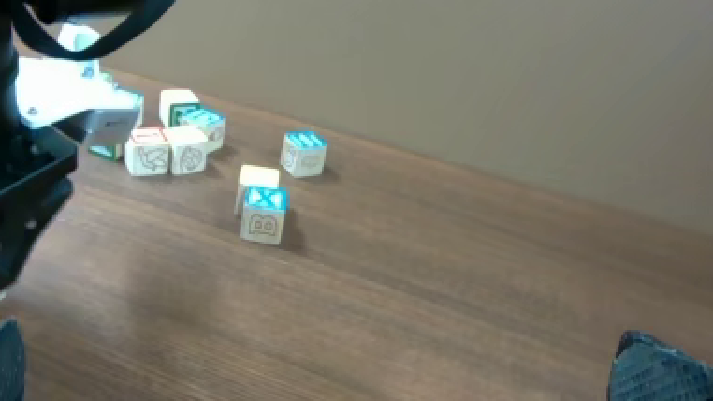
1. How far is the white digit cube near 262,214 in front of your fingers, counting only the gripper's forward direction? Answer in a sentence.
Along the tool axis, the white digit cube near 262,214 sits beyond the tool tip by 0.303 metres.
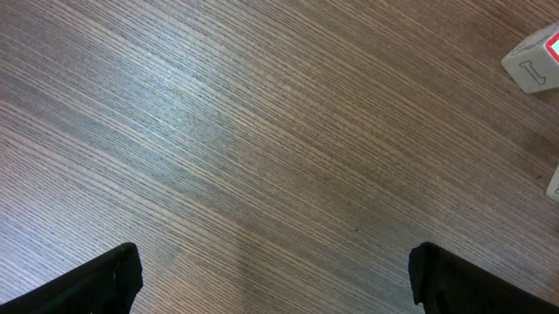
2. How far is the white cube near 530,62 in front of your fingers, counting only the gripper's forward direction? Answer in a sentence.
Along the tool axis, the white cube near 530,62 sits beyond the tool tip by 0.113 metres.
